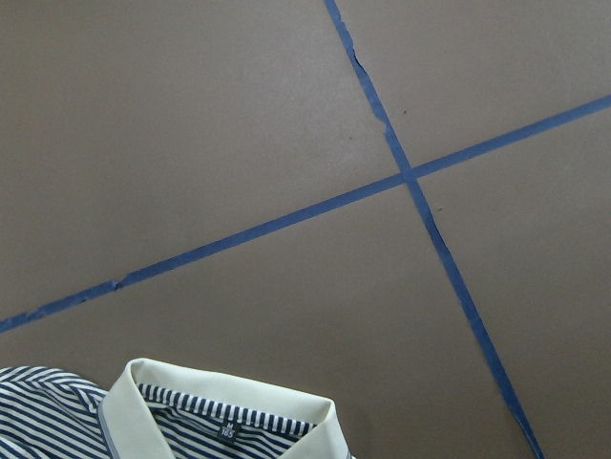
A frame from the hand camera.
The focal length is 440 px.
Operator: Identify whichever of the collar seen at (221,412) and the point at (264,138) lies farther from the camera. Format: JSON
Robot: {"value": "point at (264,138)"}
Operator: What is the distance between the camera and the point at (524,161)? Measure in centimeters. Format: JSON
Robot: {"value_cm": 37.6}
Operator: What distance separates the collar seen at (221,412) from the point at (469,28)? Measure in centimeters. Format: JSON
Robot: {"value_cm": 40.2}
